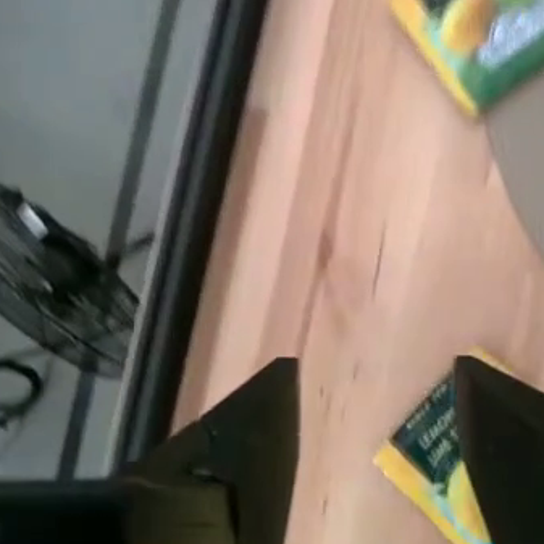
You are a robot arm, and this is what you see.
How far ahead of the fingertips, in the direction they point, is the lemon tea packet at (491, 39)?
0.138 meters
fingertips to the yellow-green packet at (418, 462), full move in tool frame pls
right: 0.025 meters / down: 0.082 meters / forward: 0.080 meters
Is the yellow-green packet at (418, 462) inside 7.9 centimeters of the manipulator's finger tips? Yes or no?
no
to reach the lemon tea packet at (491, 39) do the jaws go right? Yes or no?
yes
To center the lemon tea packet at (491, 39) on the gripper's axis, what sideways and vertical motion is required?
right: 0.054 meters / up: 0.080 meters
